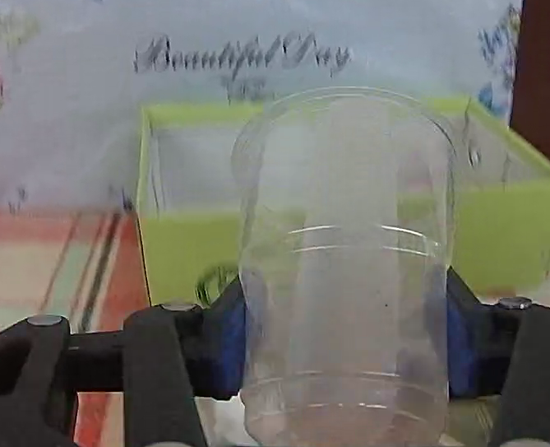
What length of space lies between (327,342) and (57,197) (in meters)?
0.446

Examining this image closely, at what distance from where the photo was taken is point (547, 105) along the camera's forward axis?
525mm

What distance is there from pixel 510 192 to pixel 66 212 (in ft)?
1.176

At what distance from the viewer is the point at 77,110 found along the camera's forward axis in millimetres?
478

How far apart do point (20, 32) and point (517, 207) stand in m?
0.392

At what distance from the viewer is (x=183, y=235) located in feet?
1.127

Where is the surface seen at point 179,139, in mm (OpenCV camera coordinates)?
(-76, -65, 480)

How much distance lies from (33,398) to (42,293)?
0.357 m

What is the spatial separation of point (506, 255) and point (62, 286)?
1.008 feet

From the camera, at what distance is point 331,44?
0.475 m

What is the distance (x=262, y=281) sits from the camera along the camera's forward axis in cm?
13.4

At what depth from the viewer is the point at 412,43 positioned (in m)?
0.481

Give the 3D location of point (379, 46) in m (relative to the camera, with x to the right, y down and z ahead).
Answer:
(0.084, -0.144, 0.480)

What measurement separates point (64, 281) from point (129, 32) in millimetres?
194

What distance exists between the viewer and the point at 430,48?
0.485 m

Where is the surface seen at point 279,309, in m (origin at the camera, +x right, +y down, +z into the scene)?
(0.001, 0.018, 0.129)

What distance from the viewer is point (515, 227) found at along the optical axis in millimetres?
383

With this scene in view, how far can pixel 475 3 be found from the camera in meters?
0.470
